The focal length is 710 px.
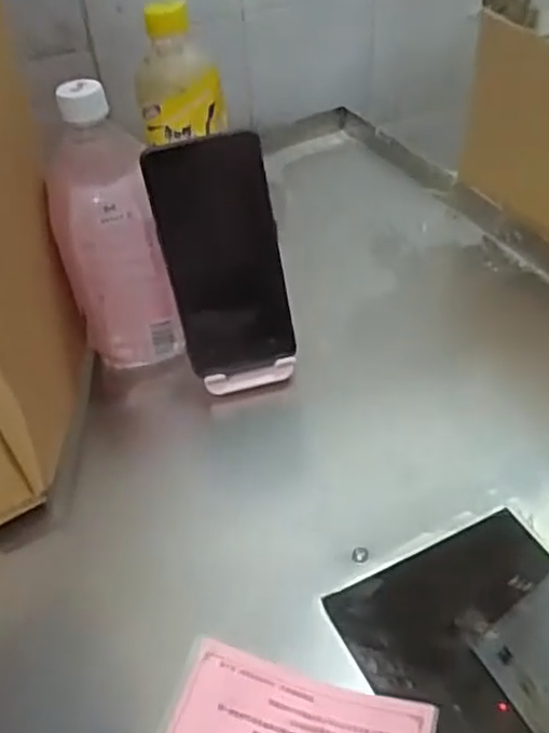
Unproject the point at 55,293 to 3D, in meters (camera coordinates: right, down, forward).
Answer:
(-0.147, -0.049, 0.475)

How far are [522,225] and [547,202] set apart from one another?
0.131 feet

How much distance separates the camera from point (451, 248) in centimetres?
61.8

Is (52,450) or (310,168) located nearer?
(52,450)

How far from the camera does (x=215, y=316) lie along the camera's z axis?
0.49 meters

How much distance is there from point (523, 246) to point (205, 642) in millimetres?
414

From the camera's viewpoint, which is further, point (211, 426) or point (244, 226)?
point (211, 426)

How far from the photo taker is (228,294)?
0.48m

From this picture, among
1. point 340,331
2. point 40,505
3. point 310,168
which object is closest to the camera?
point 40,505

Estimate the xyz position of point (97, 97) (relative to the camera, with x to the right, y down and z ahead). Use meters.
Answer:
(-0.114, -0.173, 0.452)

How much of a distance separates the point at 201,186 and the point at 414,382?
0.21m

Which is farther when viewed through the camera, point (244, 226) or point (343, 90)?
point (343, 90)

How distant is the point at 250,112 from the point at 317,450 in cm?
41.8

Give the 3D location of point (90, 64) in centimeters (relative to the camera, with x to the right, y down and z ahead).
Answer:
(-17.7, -29.0, 67.4)

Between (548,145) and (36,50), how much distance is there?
451mm

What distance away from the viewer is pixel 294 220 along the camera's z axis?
0.65 meters

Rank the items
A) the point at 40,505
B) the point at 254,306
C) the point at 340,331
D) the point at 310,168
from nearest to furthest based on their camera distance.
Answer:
1. the point at 40,505
2. the point at 254,306
3. the point at 340,331
4. the point at 310,168

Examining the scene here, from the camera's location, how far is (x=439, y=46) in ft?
2.67

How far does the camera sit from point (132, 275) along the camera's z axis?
1.603ft

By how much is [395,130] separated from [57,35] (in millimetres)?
406

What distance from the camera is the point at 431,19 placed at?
31.25 inches

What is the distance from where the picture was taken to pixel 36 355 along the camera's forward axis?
0.43 meters

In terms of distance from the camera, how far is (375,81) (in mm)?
810
